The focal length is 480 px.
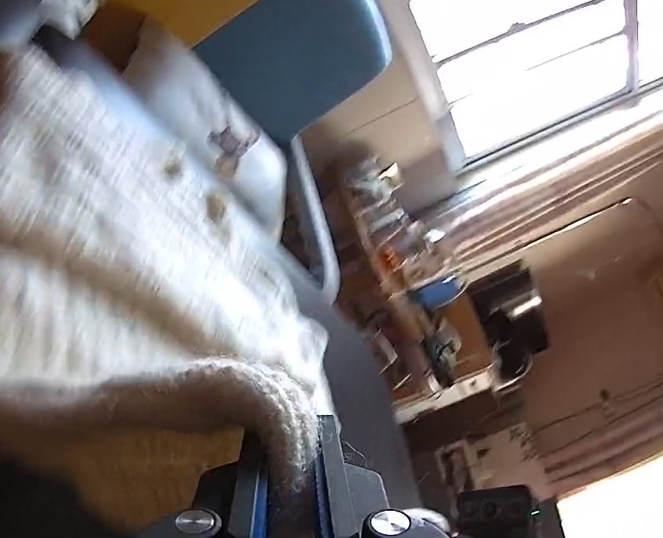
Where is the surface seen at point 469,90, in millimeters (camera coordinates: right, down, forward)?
(517, -660, 1651)

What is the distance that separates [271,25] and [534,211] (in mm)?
1330

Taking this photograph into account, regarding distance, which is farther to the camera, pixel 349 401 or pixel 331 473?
pixel 349 401

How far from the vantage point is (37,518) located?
16.6 centimetres

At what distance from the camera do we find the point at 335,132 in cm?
156.8

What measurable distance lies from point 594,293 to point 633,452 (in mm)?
1116

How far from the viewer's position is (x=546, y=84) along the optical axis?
5.571 feet

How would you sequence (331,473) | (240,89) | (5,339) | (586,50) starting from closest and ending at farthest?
(331,473), (5,339), (240,89), (586,50)

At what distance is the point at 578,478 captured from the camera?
2.515 meters

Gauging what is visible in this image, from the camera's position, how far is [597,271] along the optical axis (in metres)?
2.756

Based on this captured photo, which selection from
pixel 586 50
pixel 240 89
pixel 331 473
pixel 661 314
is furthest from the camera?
pixel 661 314

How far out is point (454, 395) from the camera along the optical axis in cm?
248.8

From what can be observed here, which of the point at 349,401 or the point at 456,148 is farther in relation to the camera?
the point at 456,148

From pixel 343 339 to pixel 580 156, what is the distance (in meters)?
1.457

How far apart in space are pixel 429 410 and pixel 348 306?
5.297 feet

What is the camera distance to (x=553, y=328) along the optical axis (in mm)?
3027

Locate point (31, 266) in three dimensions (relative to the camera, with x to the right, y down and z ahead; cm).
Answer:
(-14.9, -0.3, 20.7)

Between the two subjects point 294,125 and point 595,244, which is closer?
point 294,125

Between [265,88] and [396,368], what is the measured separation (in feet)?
4.449

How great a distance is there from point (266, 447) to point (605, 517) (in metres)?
3.159

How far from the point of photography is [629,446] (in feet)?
8.155

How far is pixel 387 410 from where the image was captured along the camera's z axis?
88.7 cm

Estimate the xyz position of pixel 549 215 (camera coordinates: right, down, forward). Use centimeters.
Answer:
(92.0, -23.4, 187.8)
